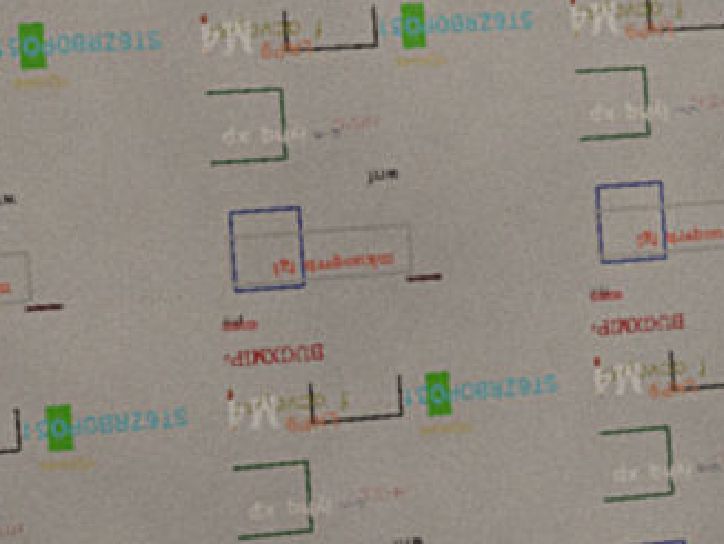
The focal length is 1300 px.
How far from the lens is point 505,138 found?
0.24m

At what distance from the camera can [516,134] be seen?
241 mm

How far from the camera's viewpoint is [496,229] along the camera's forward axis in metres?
0.24

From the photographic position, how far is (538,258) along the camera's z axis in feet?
0.80

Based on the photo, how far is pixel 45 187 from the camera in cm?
23.6

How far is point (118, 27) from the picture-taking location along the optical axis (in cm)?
23.5
